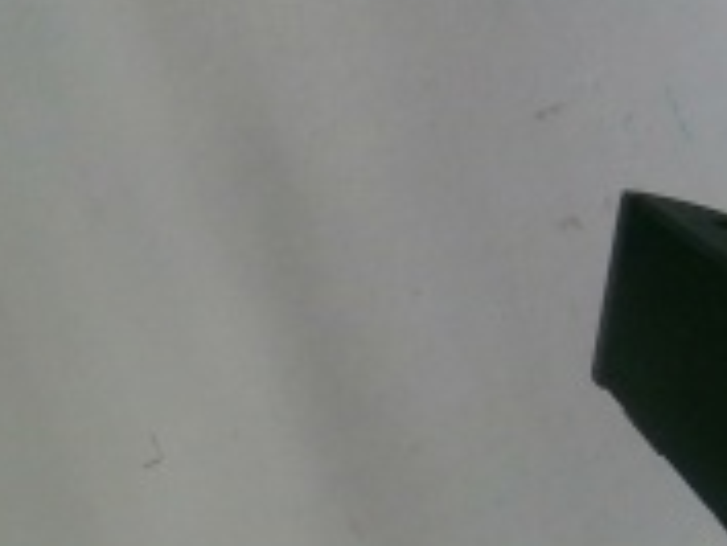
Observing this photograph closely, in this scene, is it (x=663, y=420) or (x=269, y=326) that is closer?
(x=663, y=420)

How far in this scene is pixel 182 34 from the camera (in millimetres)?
207

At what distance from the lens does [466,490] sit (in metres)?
0.23

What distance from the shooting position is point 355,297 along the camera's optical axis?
8.78 inches

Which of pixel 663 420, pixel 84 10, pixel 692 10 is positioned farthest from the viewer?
pixel 692 10

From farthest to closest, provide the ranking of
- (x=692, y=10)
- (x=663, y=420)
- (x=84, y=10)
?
(x=692, y=10), (x=84, y=10), (x=663, y=420)

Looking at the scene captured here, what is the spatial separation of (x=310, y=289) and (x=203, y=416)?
0.04 metres

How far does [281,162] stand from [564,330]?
0.08 m

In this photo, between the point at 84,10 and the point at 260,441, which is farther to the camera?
the point at 260,441

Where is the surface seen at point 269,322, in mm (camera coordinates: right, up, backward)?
(-24, -12, -221)

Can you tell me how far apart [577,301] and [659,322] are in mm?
132

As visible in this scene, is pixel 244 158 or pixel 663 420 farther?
pixel 244 158

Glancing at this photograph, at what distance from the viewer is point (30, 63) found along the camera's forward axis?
203 millimetres

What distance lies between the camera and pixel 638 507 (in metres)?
0.24

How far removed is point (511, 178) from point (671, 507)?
0.09m

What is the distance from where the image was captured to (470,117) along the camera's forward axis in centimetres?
22.0

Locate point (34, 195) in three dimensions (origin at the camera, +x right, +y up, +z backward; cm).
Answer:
(-8.0, 1.9, -20.8)

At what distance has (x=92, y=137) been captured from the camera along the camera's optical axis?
0.21 m

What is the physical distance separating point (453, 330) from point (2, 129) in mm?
121

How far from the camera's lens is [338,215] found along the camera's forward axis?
21.9 centimetres

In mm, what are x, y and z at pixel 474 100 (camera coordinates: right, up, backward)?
(26, 41, -220)

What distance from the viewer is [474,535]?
0.779 feet

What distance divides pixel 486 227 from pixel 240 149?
62 mm
